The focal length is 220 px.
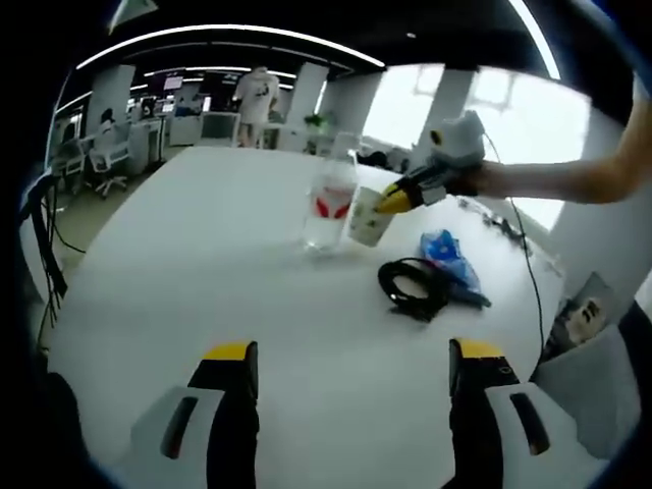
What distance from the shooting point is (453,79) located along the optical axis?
7.038ft

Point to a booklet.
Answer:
[586, 311]

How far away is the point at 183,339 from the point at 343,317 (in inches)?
6.76

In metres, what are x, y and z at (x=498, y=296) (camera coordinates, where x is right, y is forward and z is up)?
(0.327, 0.375, -0.099)

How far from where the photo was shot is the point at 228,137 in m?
1.758

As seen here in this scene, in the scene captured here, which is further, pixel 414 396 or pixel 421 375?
pixel 421 375

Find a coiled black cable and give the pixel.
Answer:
(414, 285)

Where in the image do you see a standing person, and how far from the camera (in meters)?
[257, 97], 1.804 meters

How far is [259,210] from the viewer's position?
38.6cm

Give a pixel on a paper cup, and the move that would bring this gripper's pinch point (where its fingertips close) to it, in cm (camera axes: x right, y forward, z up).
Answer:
(368, 216), offset (3.4, 19.0, 10.1)

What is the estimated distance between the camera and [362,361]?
0.192 metres

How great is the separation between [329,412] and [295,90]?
5.801 m

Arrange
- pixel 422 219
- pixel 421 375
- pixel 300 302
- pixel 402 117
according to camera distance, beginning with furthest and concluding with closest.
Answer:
1. pixel 402 117
2. pixel 422 219
3. pixel 300 302
4. pixel 421 375

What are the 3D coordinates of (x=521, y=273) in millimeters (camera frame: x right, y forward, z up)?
(585, 550, -75)

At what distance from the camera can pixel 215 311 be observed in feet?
0.607

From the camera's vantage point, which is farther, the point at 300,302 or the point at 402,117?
the point at 402,117

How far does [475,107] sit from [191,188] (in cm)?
314.8

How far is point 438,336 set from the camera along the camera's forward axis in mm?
244

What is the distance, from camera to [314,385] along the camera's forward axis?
15.8cm

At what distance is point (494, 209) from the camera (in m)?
2.032

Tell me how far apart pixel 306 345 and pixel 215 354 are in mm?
120

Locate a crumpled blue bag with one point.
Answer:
(448, 255)

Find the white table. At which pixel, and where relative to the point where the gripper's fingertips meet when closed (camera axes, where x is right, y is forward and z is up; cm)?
(205,265), offset (-17.5, 10.5, 3.3)
